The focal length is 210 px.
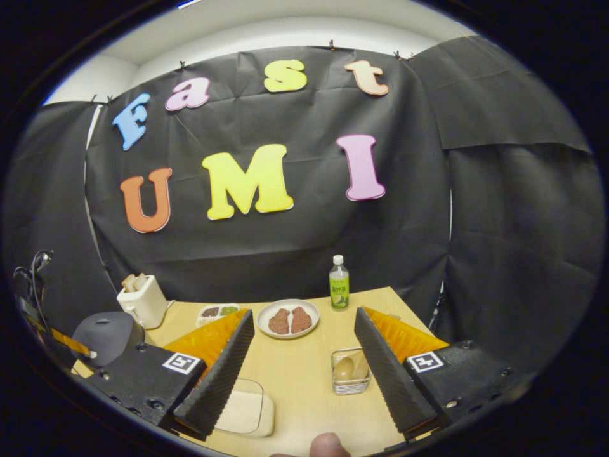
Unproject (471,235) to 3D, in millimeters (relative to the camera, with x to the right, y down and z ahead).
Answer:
(773, 29, 706)

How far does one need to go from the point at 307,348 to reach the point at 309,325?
3.71 inches

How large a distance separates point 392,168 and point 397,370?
92.1 centimetres

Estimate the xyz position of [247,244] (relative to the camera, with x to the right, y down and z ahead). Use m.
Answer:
(-0.234, 0.076, 0.814)

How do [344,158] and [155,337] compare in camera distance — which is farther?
[344,158]

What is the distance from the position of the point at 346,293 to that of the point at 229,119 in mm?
918

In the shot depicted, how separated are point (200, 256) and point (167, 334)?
1.354 ft

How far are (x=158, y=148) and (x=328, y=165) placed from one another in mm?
788

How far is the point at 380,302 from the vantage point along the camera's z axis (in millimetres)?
638

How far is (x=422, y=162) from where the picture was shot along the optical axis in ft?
2.643

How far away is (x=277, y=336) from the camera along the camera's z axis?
508 mm

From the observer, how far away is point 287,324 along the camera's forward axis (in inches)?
22.65

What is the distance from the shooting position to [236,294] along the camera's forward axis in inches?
32.84

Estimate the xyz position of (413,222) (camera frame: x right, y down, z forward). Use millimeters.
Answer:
(515, -34, 858)

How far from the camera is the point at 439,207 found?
83.7 cm

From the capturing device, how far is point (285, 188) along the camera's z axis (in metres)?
0.813

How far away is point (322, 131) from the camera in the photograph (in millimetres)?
787

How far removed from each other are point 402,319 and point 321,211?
21.81 inches

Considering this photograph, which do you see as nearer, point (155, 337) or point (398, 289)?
point (155, 337)

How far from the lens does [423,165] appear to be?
0.808 m
